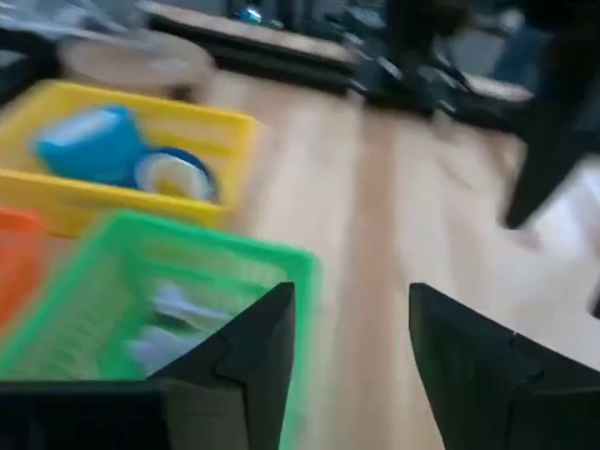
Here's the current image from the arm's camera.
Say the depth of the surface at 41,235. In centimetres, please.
20.5 centimetres
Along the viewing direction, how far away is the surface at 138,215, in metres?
0.215 metres
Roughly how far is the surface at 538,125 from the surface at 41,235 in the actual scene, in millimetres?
230 millimetres
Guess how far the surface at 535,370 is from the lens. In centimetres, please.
5.9 centimetres
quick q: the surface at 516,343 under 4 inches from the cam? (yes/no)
yes
